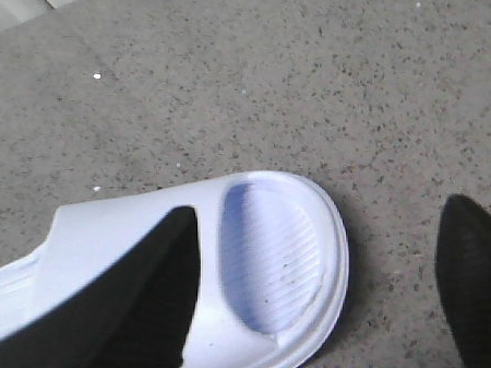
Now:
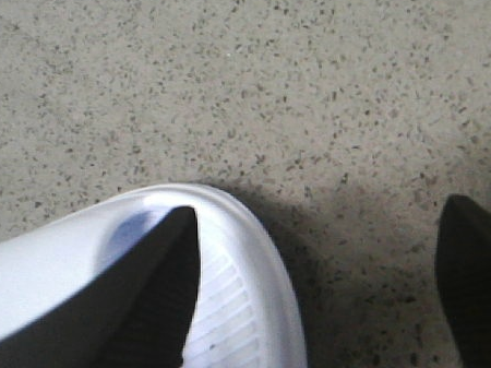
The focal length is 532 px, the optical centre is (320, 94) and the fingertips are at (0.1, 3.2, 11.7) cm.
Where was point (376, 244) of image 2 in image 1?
[398, 219]
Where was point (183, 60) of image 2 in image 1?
[274, 101]
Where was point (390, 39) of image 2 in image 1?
[420, 96]
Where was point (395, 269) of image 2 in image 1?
[409, 234]
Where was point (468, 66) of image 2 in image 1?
[471, 115]
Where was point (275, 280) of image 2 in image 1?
[337, 234]
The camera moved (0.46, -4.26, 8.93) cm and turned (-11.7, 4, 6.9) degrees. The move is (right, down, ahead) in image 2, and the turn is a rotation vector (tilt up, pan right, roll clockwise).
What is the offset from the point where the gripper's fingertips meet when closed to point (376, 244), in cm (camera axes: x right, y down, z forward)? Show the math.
Match in image 1: (398, 219)
Lens distortion: small
With the camera's turn undone = (398, 219) rotated by (11.7, -4, -6.9) degrees = (366, 100)
Shift in y = 100 − 244 = -144 px
Pixels from centre = 100 − 94 = 6 px
Depth = (focal length × move down − pixels from centre × move ahead) ÷ shift = (532 × (-4.26) − 6 × 8.93) ÷ (-144) = (-2266.32 − 53.58) ÷ (-144) = -2319.9 ÷ (-144) = 16.1 cm
Right of the camera = (x − centre x) × depth ÷ focal length = (376 − 320) × 16.1 ÷ 532 = 1.7 cm
Down from the camera = (y − centre y) × depth ÷ focal length = (244 − 94) × 16.1 ÷ 532 = 4.5 cm
From the fingertips = (right, down, depth) − fingertips = (1.7, 4.5, 16.1) − (0.1, 3.2, 11.7) = (1.6, 1.3, 4.4) cm
Between the fingers? no
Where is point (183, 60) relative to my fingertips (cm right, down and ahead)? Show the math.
Match in image 1: (274, 101)
Lens distortion: small
With the camera's turn undone = (274, 101) rotated by (11.7, -4, -6.9) degrees = (230, -1)
Shift in y = -1 − 60 = -61 px
Pixels from centre = -1 − 94 = -95 px
Depth = (focal length × move down − pixels from centre × move ahead) ÷ shift = (532 × (-4.26) − (-95) × 8.93) ÷ (-61) = (-2266.32 − (-848.35)) ÷ (-61) = -1417.97 ÷ (-61) = 23.2 cm
Right of the camera = (x − centre x) × depth ÷ focal length = (183 − 320) × 23.2 ÷ 532 = -6.0 cm
Down from the camera = (y − centre y) × depth ÷ focal length = (60 − 94) × 23.2 ÷ 532 = -1.5 cm
From the fingertips = (right, down, depth) − fingertips = (-6.0, -1.5, 23.2) − (0.1, 3.2, 11.7) = (-6.1, -4.7, 11.5) cm
Between the fingers? no
